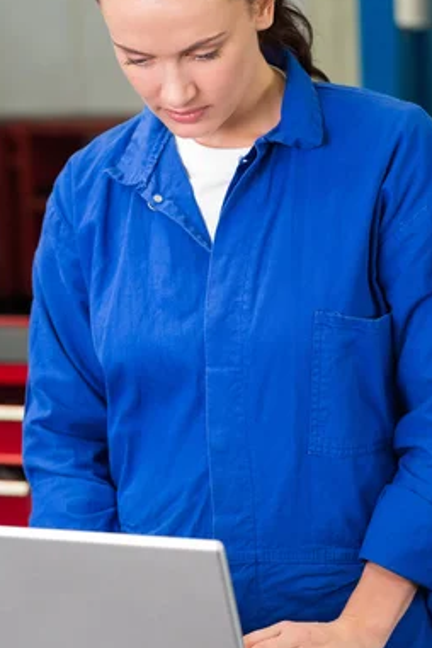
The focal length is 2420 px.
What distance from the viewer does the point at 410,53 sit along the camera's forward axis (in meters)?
7.71

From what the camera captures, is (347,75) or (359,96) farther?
(347,75)

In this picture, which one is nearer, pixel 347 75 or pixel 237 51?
pixel 237 51

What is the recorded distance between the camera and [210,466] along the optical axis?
2365mm

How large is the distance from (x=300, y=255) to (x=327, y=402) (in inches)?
5.6

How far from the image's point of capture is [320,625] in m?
2.15

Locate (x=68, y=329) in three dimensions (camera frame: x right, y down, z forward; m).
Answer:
(-0.15, 0.01, 2.53)

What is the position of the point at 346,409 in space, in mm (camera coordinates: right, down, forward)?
(125, 82, 2329)

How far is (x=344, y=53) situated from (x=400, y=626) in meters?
5.64

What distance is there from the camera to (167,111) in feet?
7.34

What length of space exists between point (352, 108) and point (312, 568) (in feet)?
1.50

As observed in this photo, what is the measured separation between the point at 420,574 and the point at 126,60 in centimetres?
56

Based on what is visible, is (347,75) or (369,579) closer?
(369,579)

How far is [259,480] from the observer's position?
235 centimetres

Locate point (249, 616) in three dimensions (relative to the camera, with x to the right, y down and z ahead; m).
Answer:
(0.03, 0.29, 2.40)

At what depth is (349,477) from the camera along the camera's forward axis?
7.71ft

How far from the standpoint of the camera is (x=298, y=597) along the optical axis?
2375mm

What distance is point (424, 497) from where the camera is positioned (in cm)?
229

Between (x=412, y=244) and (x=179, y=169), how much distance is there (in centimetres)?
27

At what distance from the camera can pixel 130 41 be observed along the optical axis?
7.19 feet

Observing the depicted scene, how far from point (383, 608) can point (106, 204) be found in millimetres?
508
